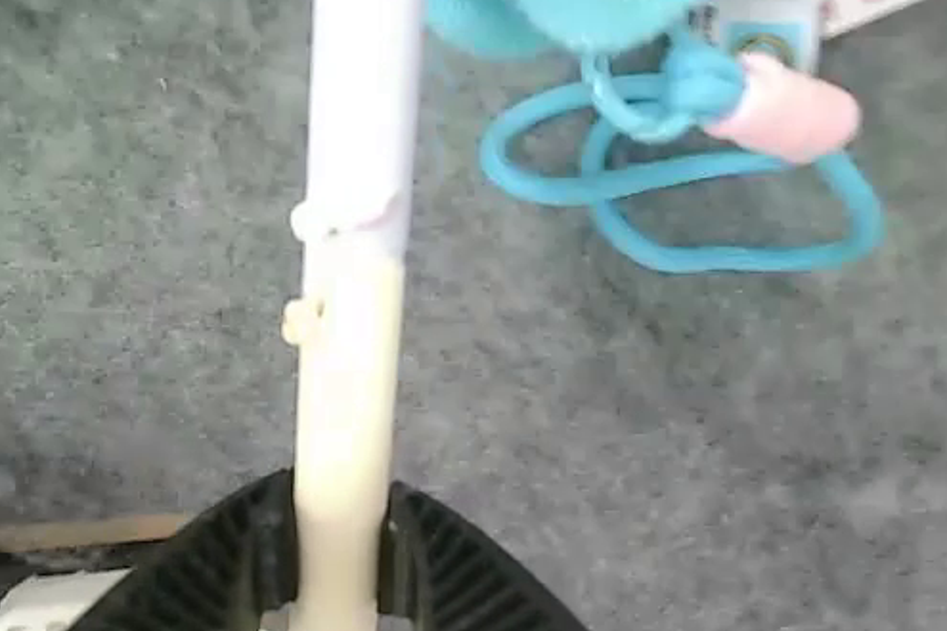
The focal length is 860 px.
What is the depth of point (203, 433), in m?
0.224
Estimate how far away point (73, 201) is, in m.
0.200
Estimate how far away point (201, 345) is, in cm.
21.4
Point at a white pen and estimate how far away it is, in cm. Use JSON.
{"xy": [360, 195], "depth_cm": 10.8}
